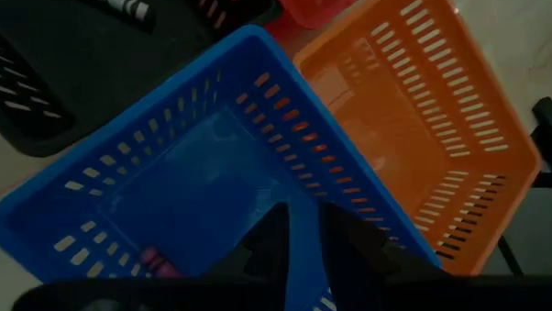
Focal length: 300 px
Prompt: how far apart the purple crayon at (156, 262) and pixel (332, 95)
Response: 14.6 centimeters

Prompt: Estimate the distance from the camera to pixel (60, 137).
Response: 9.6 centimeters

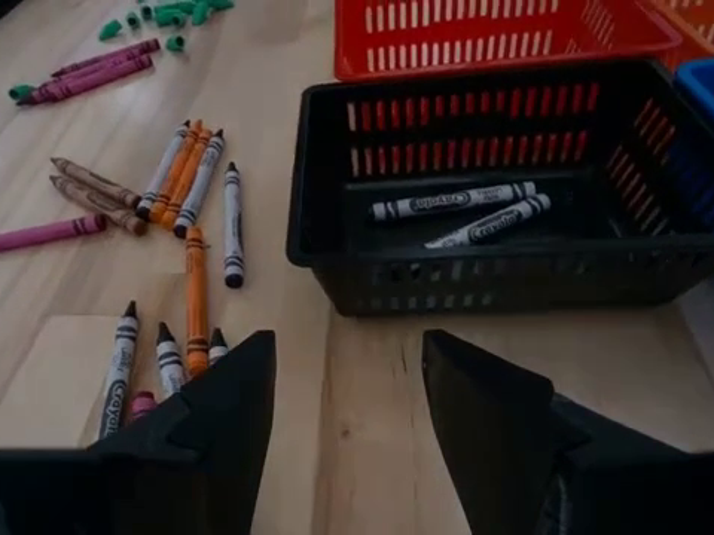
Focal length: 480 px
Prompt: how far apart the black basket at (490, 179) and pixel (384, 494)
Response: 16.4 centimeters

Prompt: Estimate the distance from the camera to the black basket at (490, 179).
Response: 25.5 centimeters

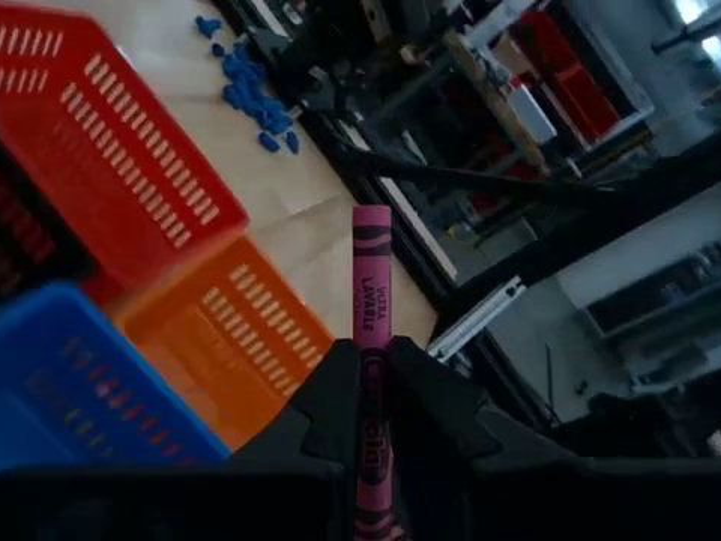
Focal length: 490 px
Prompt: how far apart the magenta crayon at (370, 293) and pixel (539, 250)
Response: 51.0 centimeters

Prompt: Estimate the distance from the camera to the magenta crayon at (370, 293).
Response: 10.0 centimeters

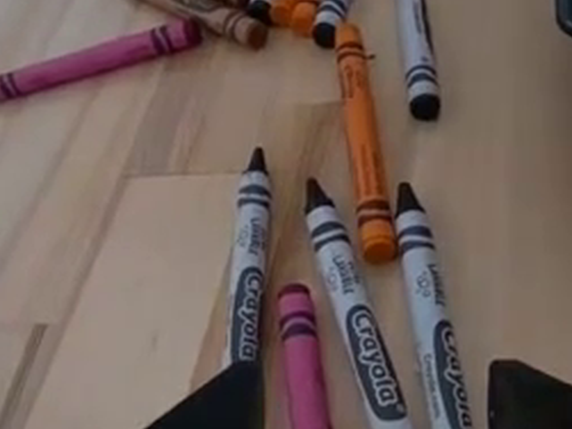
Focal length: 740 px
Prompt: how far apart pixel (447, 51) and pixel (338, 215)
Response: 6.5 centimeters

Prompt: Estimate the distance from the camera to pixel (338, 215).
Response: 18.9 centimeters

